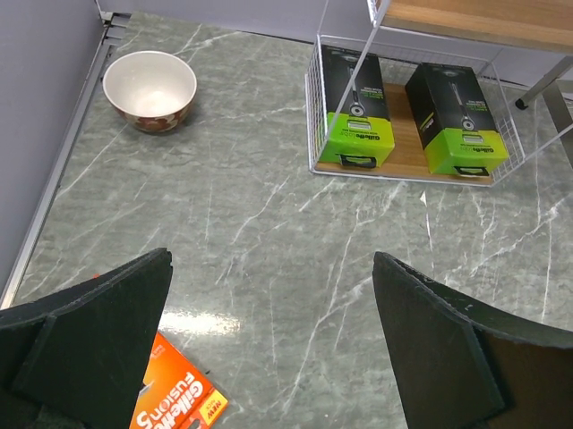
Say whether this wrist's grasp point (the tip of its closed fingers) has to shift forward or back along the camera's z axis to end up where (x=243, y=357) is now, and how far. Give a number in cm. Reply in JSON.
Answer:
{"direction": "forward", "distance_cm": 24.6}

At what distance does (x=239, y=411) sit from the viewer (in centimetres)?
37.2

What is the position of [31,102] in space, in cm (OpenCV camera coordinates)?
(-31.0, -14.0, 42.3)

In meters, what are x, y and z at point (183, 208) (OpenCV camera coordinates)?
(-0.133, -0.011, 0.458)

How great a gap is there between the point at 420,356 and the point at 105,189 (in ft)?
1.479

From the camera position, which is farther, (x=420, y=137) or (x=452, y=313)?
(x=420, y=137)

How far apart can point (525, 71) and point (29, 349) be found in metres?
0.859

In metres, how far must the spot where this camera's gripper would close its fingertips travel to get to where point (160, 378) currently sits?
0.277

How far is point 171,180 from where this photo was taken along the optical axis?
472 mm

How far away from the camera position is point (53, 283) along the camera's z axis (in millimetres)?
393

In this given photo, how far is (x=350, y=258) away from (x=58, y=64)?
18.72 inches

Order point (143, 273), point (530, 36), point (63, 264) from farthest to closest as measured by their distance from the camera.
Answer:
point (63, 264)
point (530, 36)
point (143, 273)

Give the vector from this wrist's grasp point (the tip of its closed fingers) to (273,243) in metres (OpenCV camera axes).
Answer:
(-0.009, 0.017, 0.310)

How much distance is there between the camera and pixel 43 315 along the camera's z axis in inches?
3.02

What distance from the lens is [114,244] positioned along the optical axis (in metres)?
0.423

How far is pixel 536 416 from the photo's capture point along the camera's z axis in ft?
0.186

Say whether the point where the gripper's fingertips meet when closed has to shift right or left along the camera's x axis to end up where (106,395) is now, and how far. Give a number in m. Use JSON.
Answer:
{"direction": "left", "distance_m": 0.044}

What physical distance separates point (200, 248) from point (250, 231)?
0.219 feet

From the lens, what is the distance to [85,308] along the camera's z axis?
3.38 inches

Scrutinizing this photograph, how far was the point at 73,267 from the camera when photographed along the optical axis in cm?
40.4

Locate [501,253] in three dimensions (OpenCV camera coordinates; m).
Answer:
(0.322, 0.054, 0.516)

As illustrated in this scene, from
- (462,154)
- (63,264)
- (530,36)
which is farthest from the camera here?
(462,154)

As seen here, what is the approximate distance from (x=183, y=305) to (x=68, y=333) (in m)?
0.344

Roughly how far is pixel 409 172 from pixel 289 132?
0.193 m

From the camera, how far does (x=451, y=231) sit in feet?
1.697

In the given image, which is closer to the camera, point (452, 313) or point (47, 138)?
point (452, 313)

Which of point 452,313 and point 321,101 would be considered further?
point 321,101
